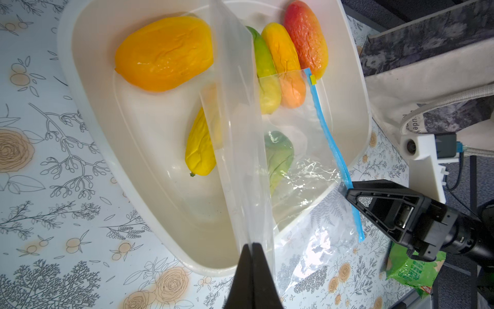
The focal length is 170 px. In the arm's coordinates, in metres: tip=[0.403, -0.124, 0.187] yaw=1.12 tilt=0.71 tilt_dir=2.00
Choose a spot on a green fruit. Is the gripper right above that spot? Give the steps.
Green fruit: pixel (270, 89)
Where the gripper would land: (192, 199)
Error right in the image ≈ 0.090 m
Error up in the image ≈ 0.140 m
Image right, in the arm's axes = (cos(yaw), sin(yaw)) = (cos(1.12), sin(1.12)) = (0.436, 0.900)
Image up, in the arm's axes = (-sin(yaw), cos(yaw)) = (-0.900, 0.436)
Move = error right * image right + error up * image up = 0.090 * (0.436, 0.900) + 0.140 * (-0.900, 0.436) = (-0.087, 0.142) m
Target = tip + move = (0.403, -0.124) + (-0.087, 0.142) = (0.316, 0.018) m
Distance to move = sqrt((-0.087)^2 + 0.142^2) = 0.167 m
Lined up (within 0.02 m)? 0.167 >= 0.02, so no
